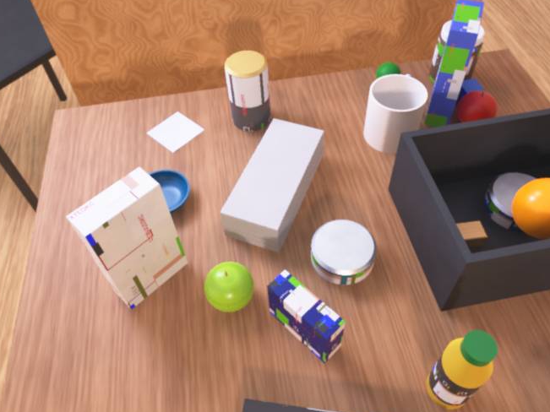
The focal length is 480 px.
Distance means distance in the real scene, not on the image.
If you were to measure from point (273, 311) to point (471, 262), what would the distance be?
0.781 feet

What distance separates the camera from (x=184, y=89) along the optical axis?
1.060m

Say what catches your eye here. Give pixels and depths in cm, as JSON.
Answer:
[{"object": "box", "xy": [454, 61], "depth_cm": 69.5}, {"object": "mug", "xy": [391, 121], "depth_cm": 71.5}, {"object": "bottle", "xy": [462, 369], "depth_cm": 46.3}]

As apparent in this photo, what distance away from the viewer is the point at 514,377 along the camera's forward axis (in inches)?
21.91

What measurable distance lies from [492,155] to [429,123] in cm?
13.9

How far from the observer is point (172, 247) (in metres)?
0.615

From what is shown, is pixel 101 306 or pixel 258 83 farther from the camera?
pixel 258 83

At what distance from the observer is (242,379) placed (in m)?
0.568

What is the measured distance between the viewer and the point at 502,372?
1.839 ft

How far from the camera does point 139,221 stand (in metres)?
0.537

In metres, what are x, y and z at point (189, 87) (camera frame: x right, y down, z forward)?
(-0.189, -0.263, 1.057)

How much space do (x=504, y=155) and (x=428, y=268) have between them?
0.218 meters

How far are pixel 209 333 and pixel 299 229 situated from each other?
191 mm

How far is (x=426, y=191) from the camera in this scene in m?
0.583

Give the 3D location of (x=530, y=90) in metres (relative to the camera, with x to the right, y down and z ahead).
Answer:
(0.453, -0.204, 0.845)

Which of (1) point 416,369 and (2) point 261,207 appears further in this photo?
(2) point 261,207

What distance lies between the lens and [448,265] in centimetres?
55.9

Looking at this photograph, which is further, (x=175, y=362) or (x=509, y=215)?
(x=509, y=215)
